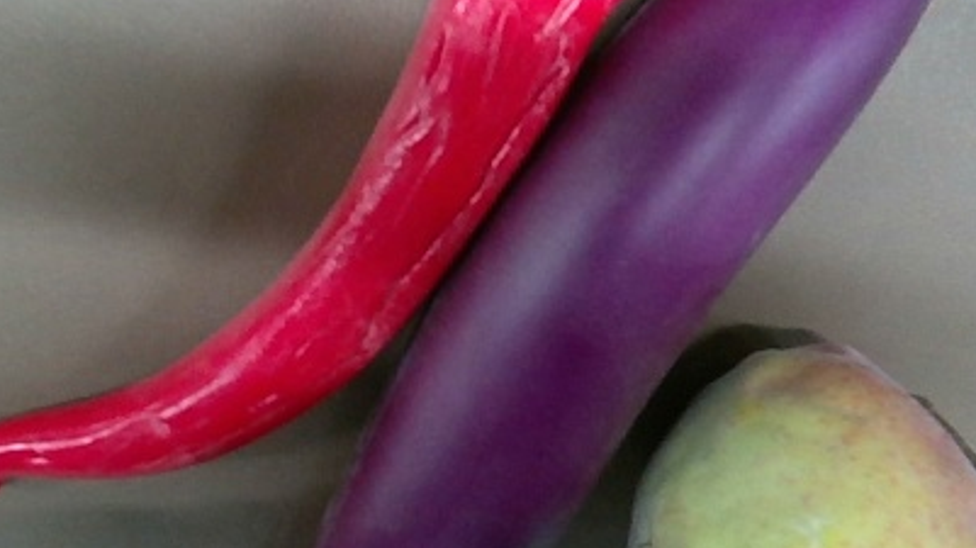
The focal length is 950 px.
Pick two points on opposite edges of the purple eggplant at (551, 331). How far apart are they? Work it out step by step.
Actual span ≈ 3.5 cm
Edge pixels: (457, 269), (648, 396)
Apparent span = √((648 - 457)² + (396 - 269)²) = 229 px
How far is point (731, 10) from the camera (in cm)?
13.2
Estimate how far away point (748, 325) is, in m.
0.186
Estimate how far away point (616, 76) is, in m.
0.137
